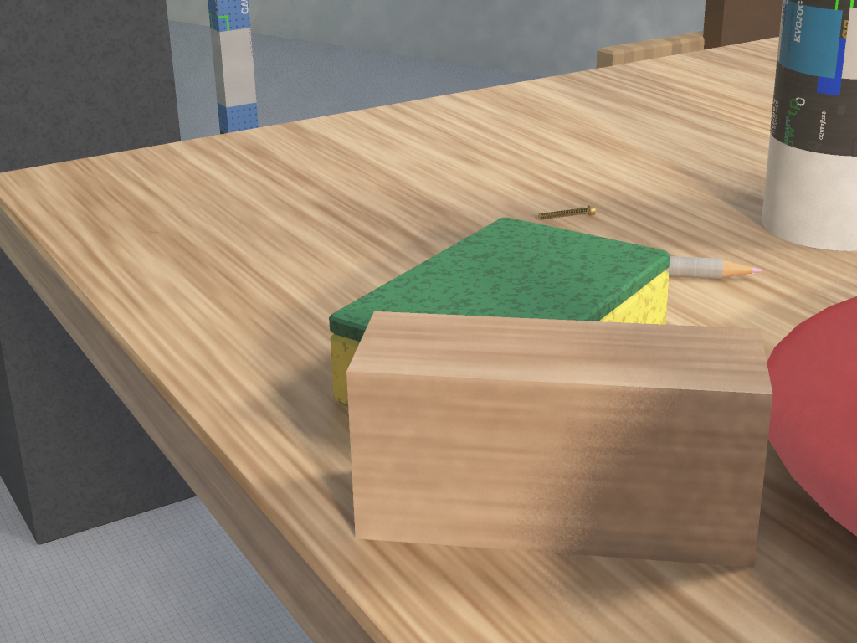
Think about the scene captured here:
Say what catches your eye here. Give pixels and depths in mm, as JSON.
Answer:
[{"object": "block", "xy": [560, 436], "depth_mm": 314}]

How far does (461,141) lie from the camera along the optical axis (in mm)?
664

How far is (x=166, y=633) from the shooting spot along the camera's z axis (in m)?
1.343

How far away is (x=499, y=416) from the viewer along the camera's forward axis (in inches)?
12.38

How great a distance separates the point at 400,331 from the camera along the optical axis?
33.6 cm

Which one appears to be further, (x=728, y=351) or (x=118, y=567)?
(x=118, y=567)

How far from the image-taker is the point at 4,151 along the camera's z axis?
1.306 m

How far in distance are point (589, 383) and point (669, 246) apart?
0.228m

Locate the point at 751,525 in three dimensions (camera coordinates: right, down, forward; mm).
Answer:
(81, 51, 317)

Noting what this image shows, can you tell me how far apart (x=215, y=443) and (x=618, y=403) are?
13.6cm

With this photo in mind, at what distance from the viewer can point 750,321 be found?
1.493 feet

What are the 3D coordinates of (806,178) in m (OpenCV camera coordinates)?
(0.153, -0.058, 0.509)

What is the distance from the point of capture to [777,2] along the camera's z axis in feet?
5.859

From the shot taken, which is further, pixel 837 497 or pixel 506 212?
pixel 506 212

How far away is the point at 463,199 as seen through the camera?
580mm

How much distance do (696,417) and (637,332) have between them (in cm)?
3.5

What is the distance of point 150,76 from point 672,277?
0.982 meters

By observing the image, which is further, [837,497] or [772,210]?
[772,210]
